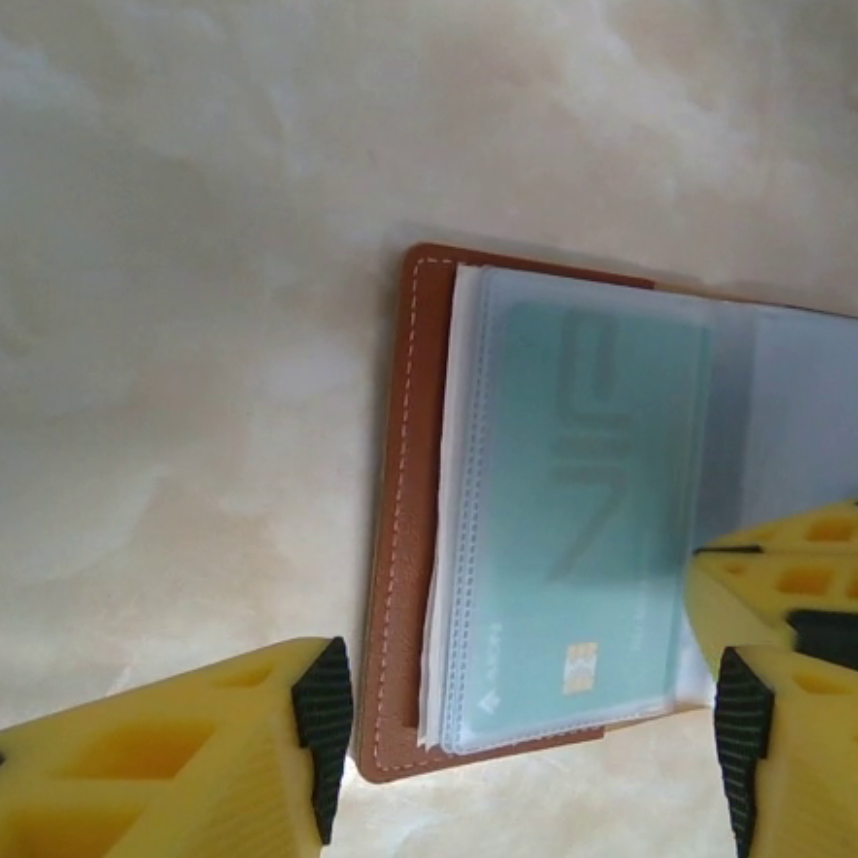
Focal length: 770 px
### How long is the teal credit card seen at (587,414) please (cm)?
9.2cm

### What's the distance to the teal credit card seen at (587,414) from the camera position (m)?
0.158m

